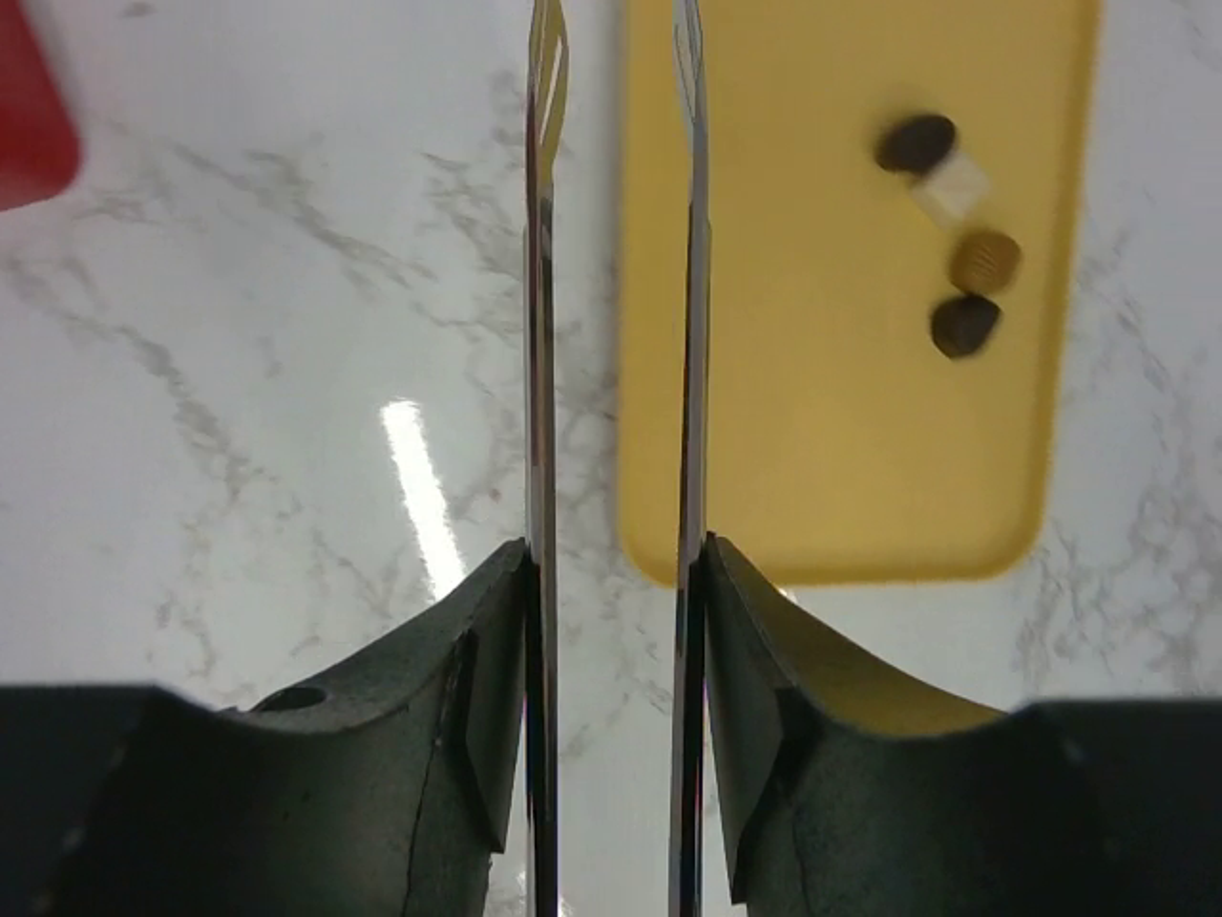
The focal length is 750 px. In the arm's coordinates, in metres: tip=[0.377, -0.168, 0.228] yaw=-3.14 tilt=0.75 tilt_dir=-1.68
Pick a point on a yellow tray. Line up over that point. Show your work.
Yellow tray: at (871, 457)
Spot straight below the gripper: (571, 441)
Gap right in the picture ≈ 0.150 m
Gap up in the picture ≈ -0.011 m
Picture right, in the arm's axes = (cos(yaw), sin(yaw)) = (cos(-3.14), sin(-3.14)) = (-1.000, -0.002)
Picture up, in the arm's axes = (-sin(yaw), cos(yaw)) = (0.002, -1.000)
Move = gap right * picture right + gap up * picture up = 0.150 * (-1.000, -0.002) + (-0.011) * (0.002, -1.000) = (-0.150, 0.011) m
Goal = tip + move = (0.377, -0.168) + (-0.150, 0.011) = (0.227, -0.157) m
Length of the move = sqrt((-0.150)^2 + 0.011^2) = 0.150 m
Already lined up (within 0.02 m)? 0.150 >= 0.02, so no
